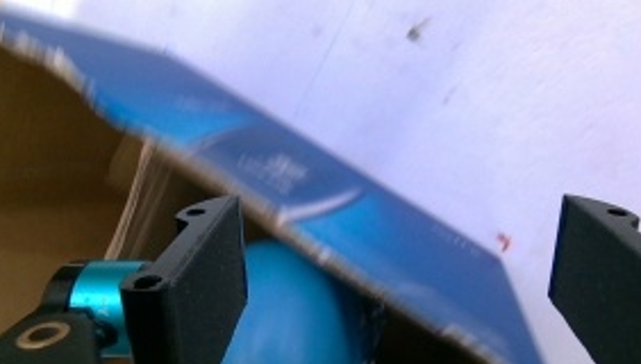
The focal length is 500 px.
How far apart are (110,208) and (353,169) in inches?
6.56

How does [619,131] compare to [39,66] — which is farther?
[619,131]

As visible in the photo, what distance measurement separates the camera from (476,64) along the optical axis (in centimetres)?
28.8

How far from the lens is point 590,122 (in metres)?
0.279

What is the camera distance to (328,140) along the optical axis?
1.023 feet

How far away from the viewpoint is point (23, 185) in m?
0.285

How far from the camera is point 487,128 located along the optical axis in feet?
0.955

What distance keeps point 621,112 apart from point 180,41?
269 millimetres

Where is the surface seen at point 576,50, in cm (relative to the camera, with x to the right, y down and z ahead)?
(14.6, -7.4, 27.6)

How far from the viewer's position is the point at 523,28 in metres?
0.281

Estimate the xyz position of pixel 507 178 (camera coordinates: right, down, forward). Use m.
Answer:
(0.114, -0.002, 0.292)

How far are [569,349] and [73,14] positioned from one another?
383 millimetres

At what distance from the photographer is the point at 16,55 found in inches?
9.24

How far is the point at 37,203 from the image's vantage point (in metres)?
0.300

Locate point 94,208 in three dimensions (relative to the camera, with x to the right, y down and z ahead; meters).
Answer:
(-0.146, 0.018, 0.331)

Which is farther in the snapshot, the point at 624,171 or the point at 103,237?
the point at 103,237

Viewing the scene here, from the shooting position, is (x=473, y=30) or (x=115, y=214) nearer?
(x=473, y=30)

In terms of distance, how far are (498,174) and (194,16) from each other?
211 mm

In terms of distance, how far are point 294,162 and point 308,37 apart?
10.6cm

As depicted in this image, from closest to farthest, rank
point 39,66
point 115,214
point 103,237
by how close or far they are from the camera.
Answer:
point 39,66
point 103,237
point 115,214

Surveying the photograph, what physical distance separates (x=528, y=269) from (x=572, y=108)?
0.328 feet

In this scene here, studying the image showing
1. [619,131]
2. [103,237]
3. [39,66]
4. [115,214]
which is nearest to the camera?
[39,66]

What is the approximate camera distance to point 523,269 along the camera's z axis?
11.65 inches
